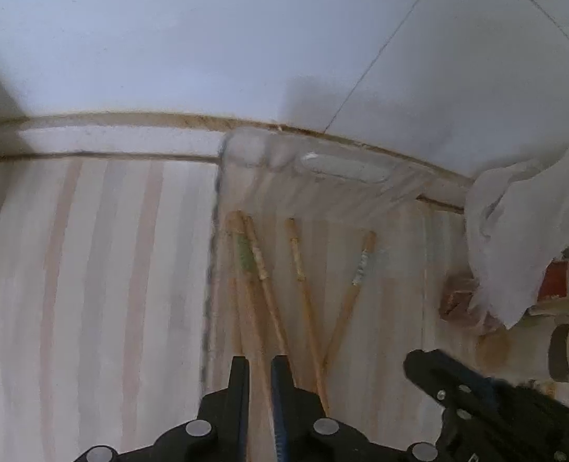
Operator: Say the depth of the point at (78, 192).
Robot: About 9.4 inches
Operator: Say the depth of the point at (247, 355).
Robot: About 9.2 inches
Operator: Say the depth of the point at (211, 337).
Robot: About 9.2 inches
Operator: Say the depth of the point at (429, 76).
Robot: About 7.3 inches
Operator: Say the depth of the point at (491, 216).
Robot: About 8.7 inches
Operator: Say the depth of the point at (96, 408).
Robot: About 7.6 inches
